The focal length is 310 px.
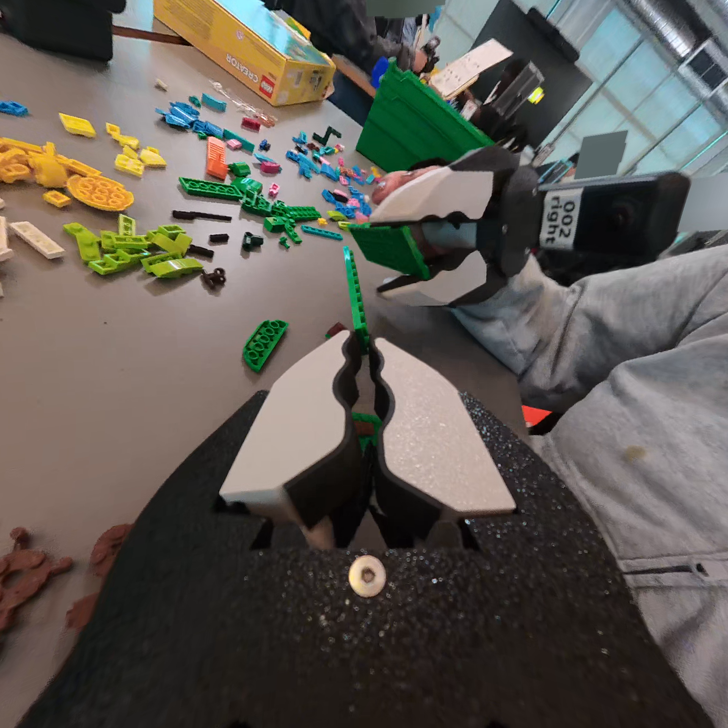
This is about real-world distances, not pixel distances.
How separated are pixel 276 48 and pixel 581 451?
2.056 feet

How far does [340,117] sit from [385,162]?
0.187 metres

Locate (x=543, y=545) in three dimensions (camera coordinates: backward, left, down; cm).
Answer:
(-5.7, -3.4, 3.4)

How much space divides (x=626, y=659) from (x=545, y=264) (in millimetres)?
1560

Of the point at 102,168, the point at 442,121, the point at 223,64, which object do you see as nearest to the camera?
the point at 102,168

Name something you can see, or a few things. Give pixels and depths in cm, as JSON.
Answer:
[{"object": "yellow box", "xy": [252, 51], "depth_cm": 43.3}, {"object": "grey sleeve", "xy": [571, 334], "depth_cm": 35.0}, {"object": "green plate assembly", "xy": [388, 248], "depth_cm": 18.1}, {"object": "desk", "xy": [118, 394], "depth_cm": 14.1}, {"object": "green bin", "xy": [413, 130], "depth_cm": 52.8}]

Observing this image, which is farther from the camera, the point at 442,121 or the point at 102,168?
the point at 442,121

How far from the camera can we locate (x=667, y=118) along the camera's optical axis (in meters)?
4.589

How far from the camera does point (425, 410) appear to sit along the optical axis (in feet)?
0.287

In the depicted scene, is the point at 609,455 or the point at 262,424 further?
the point at 609,455

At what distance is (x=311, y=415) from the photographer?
86 millimetres

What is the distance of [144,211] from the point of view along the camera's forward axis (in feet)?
0.699

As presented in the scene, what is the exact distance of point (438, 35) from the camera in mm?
4610

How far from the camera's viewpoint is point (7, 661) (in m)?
0.088

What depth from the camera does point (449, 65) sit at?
2105 millimetres

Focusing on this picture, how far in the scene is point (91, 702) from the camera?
3.8 centimetres

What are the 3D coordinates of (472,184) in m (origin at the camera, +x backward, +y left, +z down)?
(-0.182, -0.064, -0.107)

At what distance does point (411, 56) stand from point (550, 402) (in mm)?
2143
